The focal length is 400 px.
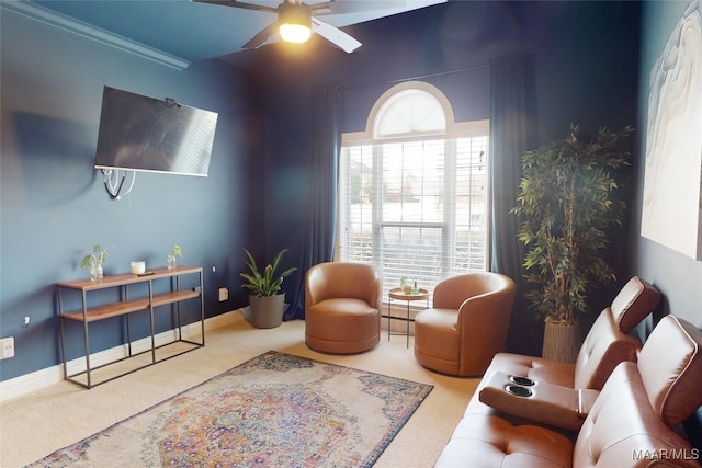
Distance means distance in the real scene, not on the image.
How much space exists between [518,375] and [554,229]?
170 cm

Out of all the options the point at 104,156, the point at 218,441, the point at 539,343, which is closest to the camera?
the point at 218,441

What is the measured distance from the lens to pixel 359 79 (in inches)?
179

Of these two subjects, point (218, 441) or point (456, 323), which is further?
point (456, 323)

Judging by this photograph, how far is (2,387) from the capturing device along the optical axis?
2.86 metres

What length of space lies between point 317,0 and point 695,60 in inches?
90.9

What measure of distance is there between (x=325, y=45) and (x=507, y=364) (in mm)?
3862

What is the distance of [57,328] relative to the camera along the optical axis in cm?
318

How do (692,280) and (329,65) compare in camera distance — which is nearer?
(692,280)

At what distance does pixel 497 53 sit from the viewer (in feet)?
12.6

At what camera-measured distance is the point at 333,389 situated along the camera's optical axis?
300 centimetres

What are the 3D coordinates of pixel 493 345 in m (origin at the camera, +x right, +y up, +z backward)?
(1.14, -0.90, -3.21)

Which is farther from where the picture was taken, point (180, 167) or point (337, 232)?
point (337, 232)

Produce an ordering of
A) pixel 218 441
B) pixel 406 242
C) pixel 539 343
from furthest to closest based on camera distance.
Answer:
pixel 406 242, pixel 539 343, pixel 218 441

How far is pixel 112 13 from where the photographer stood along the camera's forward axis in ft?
9.90

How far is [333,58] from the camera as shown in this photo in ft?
15.3

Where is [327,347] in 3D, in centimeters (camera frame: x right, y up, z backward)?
(-22, -105, -370)

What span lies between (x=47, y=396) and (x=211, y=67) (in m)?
3.46

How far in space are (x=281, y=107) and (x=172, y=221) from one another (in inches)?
79.5

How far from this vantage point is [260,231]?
17.2 feet

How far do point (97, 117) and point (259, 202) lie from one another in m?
2.12

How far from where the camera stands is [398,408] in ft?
8.94

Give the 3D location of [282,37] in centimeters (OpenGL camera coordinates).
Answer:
(-41, 118, -241)
